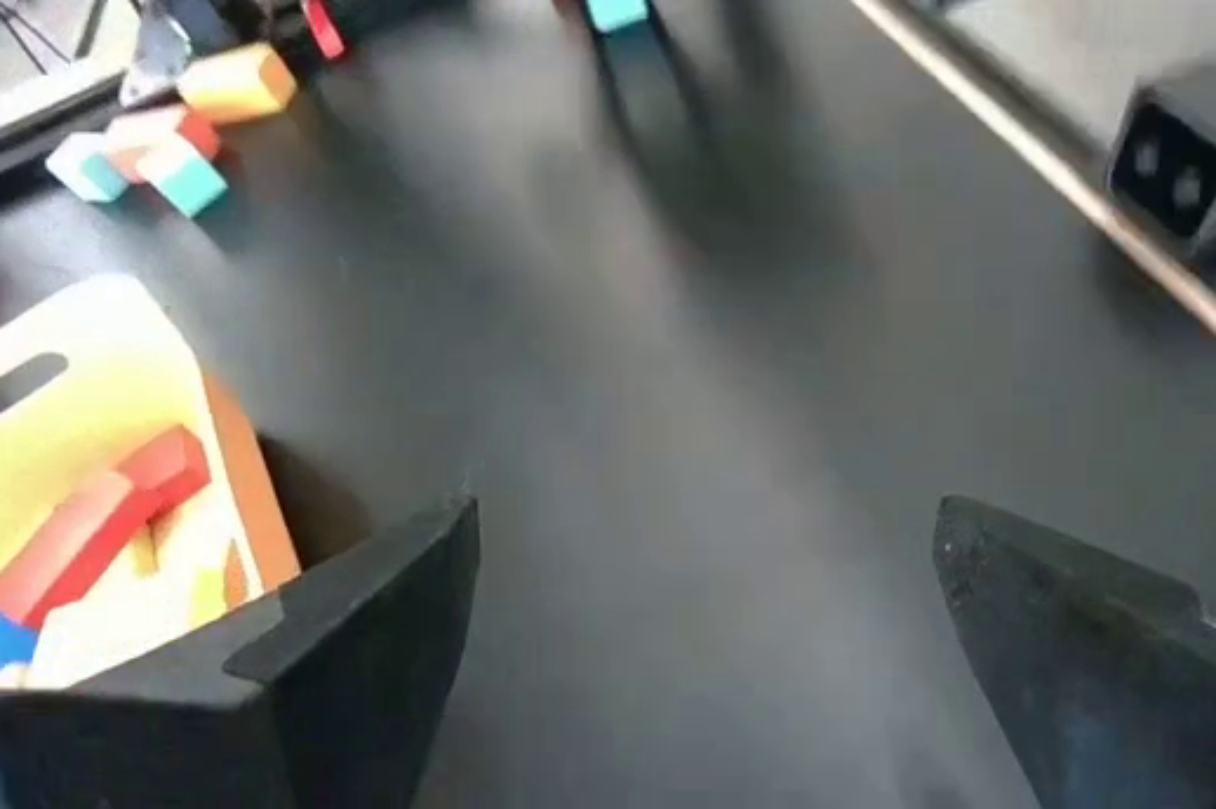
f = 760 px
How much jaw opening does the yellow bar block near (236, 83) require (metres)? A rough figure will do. 0.05 m
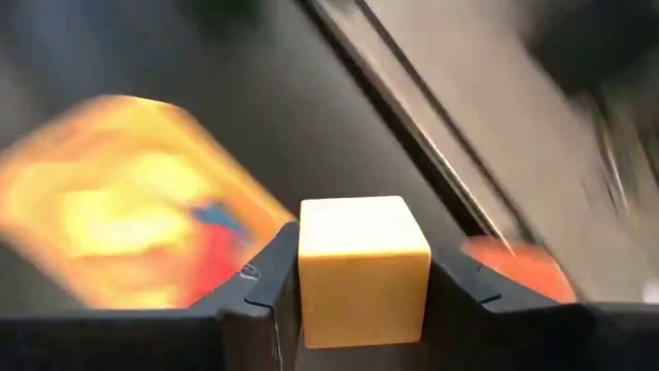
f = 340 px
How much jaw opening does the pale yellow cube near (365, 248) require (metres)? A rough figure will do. 0.03 m
